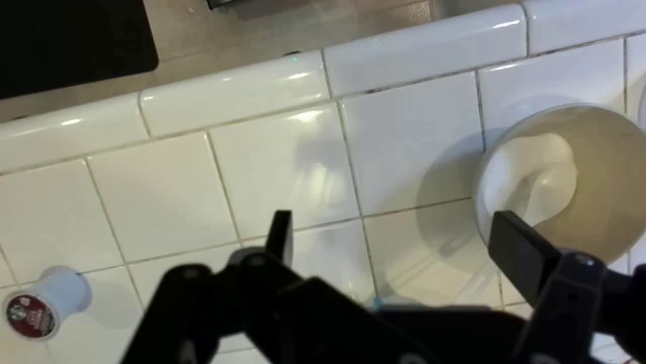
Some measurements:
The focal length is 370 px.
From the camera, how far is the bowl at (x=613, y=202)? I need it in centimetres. Somewhere near 27.3cm.
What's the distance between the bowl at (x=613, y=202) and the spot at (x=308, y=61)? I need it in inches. They're about 9.9in apart.
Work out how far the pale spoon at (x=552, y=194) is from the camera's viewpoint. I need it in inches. The depth is 11.8in.
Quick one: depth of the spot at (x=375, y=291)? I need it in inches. I'd say 13.7in.
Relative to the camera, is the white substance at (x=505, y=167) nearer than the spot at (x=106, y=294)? yes
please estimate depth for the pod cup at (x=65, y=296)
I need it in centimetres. It's 33.3cm away.
